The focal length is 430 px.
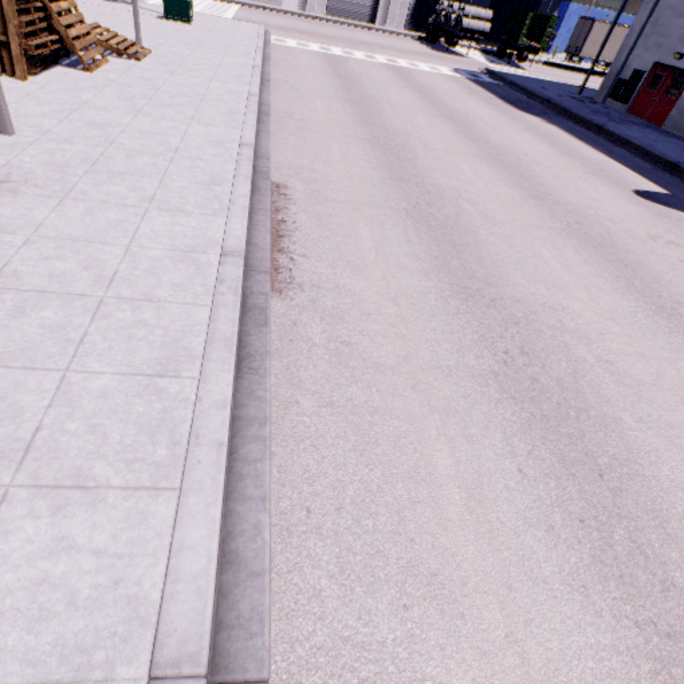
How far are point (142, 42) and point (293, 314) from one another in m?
18.0

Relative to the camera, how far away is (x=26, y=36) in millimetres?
11308

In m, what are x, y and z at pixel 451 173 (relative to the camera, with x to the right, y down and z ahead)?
(2.88, -4.49, 12.07)

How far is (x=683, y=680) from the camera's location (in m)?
3.26

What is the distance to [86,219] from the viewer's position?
20.2 ft

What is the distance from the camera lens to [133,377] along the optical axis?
406cm

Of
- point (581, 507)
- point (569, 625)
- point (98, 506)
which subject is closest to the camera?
point (98, 506)

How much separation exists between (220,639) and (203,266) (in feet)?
14.6

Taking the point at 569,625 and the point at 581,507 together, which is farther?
the point at 581,507

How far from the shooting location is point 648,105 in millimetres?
24485

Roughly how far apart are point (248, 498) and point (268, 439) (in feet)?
2.15

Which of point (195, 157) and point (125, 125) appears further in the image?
point (125, 125)

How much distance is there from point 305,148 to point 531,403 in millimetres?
9055

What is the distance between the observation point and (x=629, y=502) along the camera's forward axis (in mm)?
4492

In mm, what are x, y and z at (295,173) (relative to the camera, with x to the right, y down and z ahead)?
(-1094, -3798, 9931)

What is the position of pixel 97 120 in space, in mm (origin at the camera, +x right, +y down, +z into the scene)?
(-5485, -4924, 9479)

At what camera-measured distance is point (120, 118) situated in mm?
9828

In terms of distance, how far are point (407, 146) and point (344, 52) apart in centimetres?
1829

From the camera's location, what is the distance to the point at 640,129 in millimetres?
22001

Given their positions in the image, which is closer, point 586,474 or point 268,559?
point 268,559

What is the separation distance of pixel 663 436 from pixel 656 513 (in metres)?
1.30

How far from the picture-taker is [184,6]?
75.1 feet

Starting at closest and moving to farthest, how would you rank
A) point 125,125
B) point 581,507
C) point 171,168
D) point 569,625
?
point 569,625 < point 581,507 < point 171,168 < point 125,125
